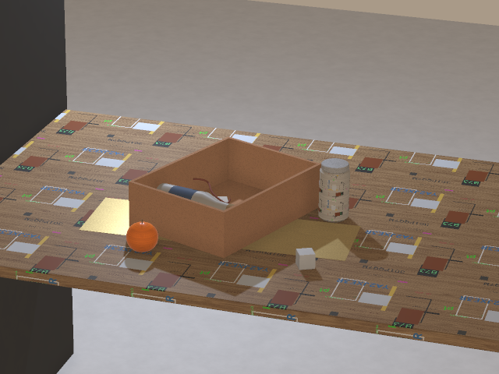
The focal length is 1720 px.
Looking at the picture, what's the actual width of the jar (m)?
Answer: About 0.07m.
Before I do anything, I need to know how wide the cube near 305,259 is. Answer in m.
Answer: About 0.05m.
How far are the jar near 334,190 and the cube near 305,259 from each other (m)?
Answer: About 0.29m.
How big is the jar along its longest side (m)?
Answer: About 0.16m.
